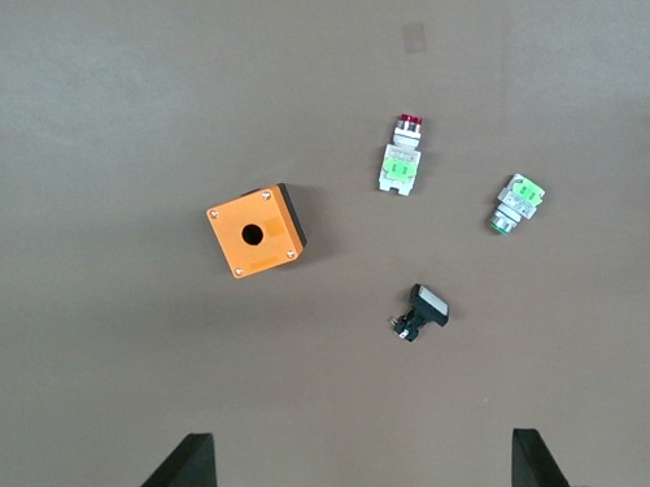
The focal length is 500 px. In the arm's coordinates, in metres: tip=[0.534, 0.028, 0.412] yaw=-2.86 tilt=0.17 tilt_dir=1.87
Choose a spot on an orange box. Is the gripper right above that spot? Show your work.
Orange box: at (257, 227)
Where the gripper would land: (387, 213)
Offset right in the image ~ -0.134 m
Offset up in the image ~ -0.003 m
Image right, in the arm's axes = (cos(yaw), sin(yaw)) = (cos(-2.86), sin(-2.86)) = (-0.961, -0.278)
Image up, in the arm's axes = (-sin(yaw), cos(yaw)) = (0.278, -0.961)
Move = offset right * image right + offset up * image up = -0.134 * (-0.961, -0.278) + (-0.003) * (0.278, -0.961) = (0.128, 0.040) m
New position = tip + move = (0.534, 0.028) + (0.128, 0.040) = (0.662, 0.068) m
Length of the move = sqrt(0.128**2 + 0.040**2) = 0.134 m
Lined up (within 0.02 m)? 0.134 >= 0.02, so no
